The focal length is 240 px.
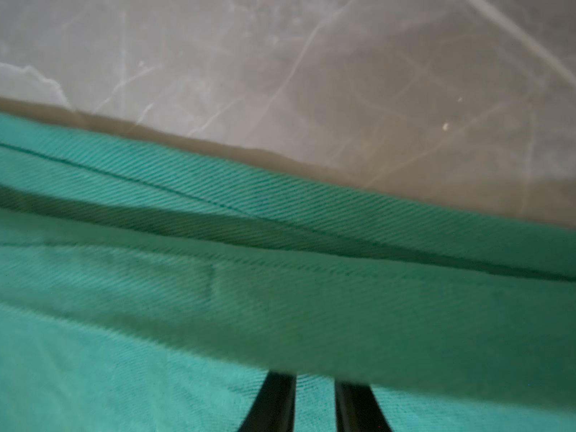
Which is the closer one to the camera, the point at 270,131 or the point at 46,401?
the point at 270,131

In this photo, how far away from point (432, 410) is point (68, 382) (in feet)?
0.539

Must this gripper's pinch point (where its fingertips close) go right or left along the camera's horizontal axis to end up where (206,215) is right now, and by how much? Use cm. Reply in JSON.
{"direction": "left", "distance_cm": 3.8}

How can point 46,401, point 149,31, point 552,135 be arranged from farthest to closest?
point 46,401, point 149,31, point 552,135

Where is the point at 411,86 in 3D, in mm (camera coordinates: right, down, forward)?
(37, -36, 71)

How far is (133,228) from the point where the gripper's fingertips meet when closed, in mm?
83

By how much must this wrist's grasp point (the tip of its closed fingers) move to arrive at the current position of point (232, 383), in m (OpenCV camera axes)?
(-0.031, 0.014, 0.009)

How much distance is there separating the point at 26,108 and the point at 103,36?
0.147 feet

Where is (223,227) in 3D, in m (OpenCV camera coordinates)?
(-0.023, 0.004, 0.093)

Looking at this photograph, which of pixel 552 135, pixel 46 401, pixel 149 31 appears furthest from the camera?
pixel 46 401

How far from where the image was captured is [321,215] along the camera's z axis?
0.083 metres

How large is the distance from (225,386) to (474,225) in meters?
0.112

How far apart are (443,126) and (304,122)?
0.141 ft

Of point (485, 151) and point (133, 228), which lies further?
point (133, 228)

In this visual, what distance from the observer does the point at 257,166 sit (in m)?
0.087

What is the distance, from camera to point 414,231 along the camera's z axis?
0.252 feet

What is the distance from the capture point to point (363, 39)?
0.234 feet

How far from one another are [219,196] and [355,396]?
0.239 feet

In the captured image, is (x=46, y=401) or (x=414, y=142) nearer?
(x=414, y=142)

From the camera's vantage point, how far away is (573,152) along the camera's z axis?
63mm

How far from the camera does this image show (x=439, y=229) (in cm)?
7.5

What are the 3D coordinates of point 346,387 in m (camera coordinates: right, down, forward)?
(0.018, 0.047, 0.070)

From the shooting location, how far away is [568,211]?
0.217 ft

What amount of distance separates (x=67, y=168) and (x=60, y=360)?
0.284ft

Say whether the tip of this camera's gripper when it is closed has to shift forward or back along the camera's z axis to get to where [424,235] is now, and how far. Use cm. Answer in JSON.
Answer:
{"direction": "back", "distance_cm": 1.8}

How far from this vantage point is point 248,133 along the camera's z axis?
85 millimetres

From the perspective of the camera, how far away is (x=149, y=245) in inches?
3.79
